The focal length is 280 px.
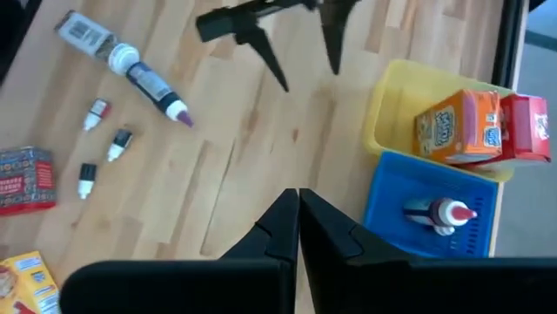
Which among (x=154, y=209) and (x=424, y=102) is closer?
(x=154, y=209)

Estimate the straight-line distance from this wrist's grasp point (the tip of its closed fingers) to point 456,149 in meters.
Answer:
0.280

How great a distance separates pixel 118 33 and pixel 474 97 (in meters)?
0.501

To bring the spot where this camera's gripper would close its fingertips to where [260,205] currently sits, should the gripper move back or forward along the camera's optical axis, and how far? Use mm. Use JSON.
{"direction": "forward", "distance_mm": 295}

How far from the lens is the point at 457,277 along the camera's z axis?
36mm

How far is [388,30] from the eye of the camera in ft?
1.497

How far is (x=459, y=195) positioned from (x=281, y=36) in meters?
0.355

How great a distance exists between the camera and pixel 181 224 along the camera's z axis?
0.396m

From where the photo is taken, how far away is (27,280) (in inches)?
13.54

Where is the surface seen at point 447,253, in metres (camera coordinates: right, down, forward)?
(0.234, 0.135, 0.389)

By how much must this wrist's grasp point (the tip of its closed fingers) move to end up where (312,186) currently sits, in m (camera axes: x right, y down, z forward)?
(0.040, 0.026, 0.301)

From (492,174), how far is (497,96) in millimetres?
107

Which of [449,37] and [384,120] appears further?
[449,37]

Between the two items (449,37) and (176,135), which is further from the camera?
(449,37)

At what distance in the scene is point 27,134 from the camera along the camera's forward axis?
41.1 cm

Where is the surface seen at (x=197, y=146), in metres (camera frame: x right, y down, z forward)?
(-0.117, -0.014, 0.416)

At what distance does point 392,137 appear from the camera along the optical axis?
0.424m

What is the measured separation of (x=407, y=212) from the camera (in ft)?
1.290

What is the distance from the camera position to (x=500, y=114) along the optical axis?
1.017ft

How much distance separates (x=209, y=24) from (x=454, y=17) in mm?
429

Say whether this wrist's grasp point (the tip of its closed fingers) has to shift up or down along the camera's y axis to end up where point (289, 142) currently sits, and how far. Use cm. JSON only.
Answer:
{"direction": "up", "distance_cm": 3.7}

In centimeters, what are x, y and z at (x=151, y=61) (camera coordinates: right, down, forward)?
(-19.5, -14.5, 43.7)

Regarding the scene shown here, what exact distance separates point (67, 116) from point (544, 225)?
66.07 inches

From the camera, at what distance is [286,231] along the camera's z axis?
72mm
